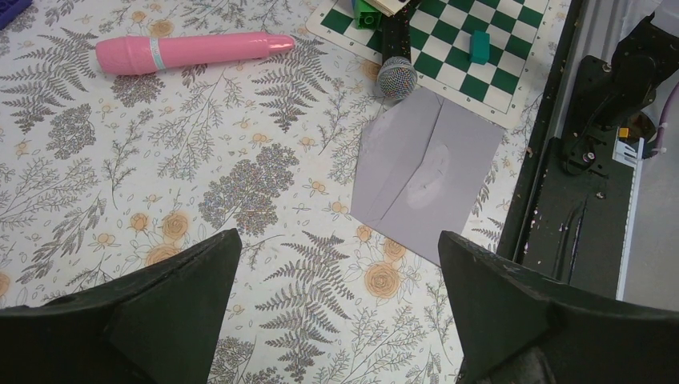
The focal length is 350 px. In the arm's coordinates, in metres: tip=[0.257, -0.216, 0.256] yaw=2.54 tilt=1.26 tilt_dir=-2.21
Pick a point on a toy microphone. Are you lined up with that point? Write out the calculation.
Toy microphone: at (130, 55)
Where the gripper would land if lowered straight down: (315, 296)
Error right in the image ≈ -0.228 m
Error up in the image ≈ 0.267 m
Image right, in the arm's axes = (cos(yaw), sin(yaw)) = (cos(2.54), sin(2.54)) = (-0.824, 0.566)
Image up, in the arm's axes = (-sin(yaw), cos(yaw)) = (-0.566, -0.824)
Move = error right × image right + error up × image up = -0.228 × (-0.824, 0.566) + 0.267 × (-0.566, -0.824) = (0.037, -0.349) m
Goal = tip + move = (0.257, -0.216) + (0.037, -0.349) = (0.294, -0.565) m
Distance to move = √(0.037² + (-0.349)²) = 0.351 m
Lined up (within 0.02 m)? 0.351 ≥ 0.02, so no
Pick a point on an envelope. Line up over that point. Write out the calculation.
Envelope: at (430, 143)
Where the gripper would land if lowered straight down: (315, 296)
Error right in the image ≈ 0.145 m
Error up in the image ≈ 0.194 m
Image right, in the arm's axes = (cos(yaw), sin(yaw)) = (cos(2.54), sin(2.54)) = (-0.824, 0.566)
Image up, in the arm's axes = (-sin(yaw), cos(yaw)) = (-0.566, -0.824)
Move = error right × image right + error up × image up = 0.145 × (-0.824, 0.566) + 0.194 × (-0.566, -0.824) = (-0.229, -0.078) m
Goal = tip + move = (0.257, -0.216) + (-0.229, -0.078) = (0.028, -0.294) m
Distance to move = √((-0.229)² + (-0.078)²) = 0.242 m
Lined up before moving (within 0.02 m)? 0.242 ≥ 0.02, so no
